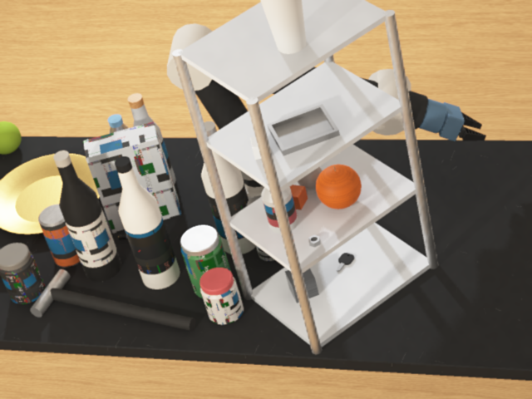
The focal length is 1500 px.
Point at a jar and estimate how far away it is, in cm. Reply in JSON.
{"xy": [221, 296], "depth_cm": 280.5}
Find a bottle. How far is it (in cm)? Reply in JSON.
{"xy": [145, 230], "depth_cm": 286.7}
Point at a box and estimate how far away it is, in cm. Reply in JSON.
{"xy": [144, 165], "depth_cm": 302.4}
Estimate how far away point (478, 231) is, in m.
2.909
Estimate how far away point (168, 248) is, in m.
2.928
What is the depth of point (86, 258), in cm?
297.9
